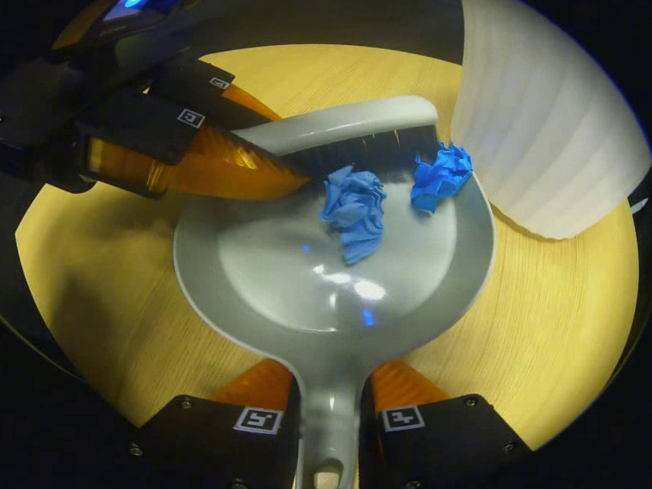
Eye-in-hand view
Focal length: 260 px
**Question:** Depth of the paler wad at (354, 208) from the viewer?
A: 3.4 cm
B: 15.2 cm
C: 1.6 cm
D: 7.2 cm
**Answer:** B: 15.2 cm

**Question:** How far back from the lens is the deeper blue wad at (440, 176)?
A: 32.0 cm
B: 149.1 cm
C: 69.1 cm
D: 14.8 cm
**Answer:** D: 14.8 cm

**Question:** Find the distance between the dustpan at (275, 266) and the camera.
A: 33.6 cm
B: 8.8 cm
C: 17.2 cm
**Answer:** C: 17.2 cm

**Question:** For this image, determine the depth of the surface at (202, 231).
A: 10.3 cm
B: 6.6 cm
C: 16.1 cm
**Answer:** C: 16.1 cm

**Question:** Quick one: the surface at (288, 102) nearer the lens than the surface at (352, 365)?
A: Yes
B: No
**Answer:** B: No

